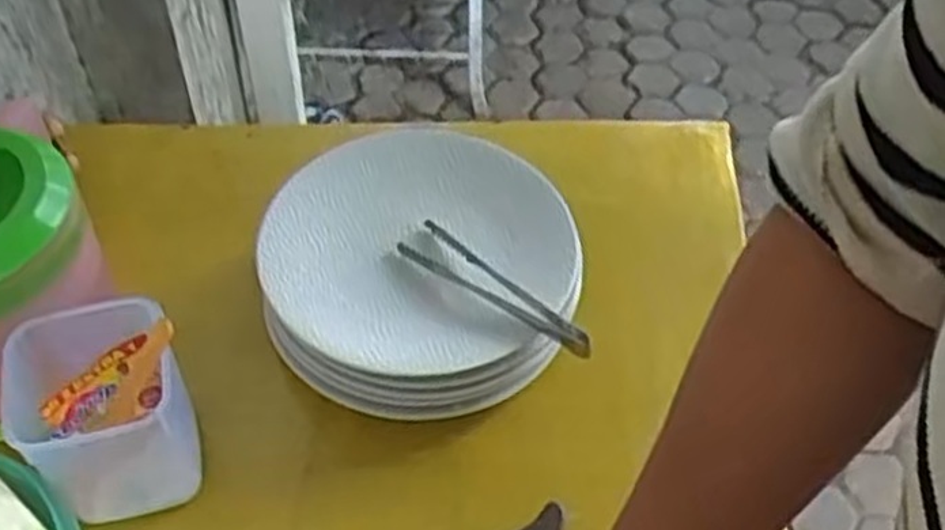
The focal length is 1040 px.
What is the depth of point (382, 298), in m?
0.66
